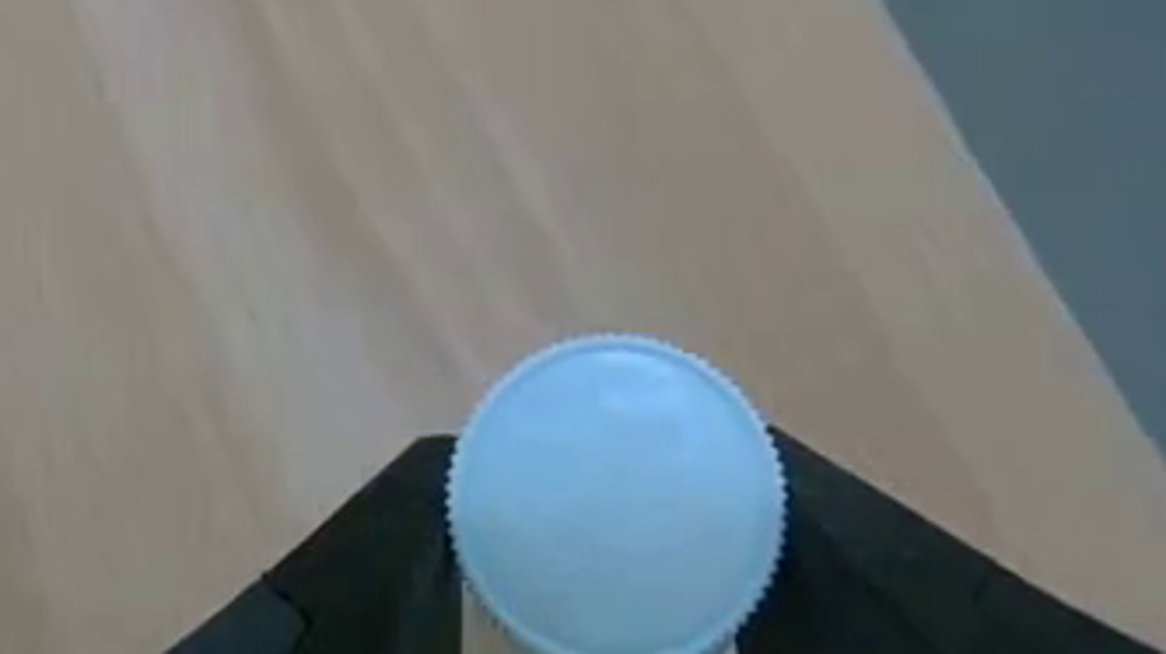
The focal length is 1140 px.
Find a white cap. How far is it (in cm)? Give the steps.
Position in the image: (618, 477)
Endpoints: (478, 413), (758, 599)
Apparent span = sqrt((758 - 478)^2 + (599 - 413)^2) = 336 px
Actual span ≈ 2.5 cm
Depth = focal length * actual span / apparent span = 1140 * 2.5 / 336 = 8.5 cm
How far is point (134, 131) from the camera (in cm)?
15.8
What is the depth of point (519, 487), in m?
0.087
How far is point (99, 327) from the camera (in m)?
0.148
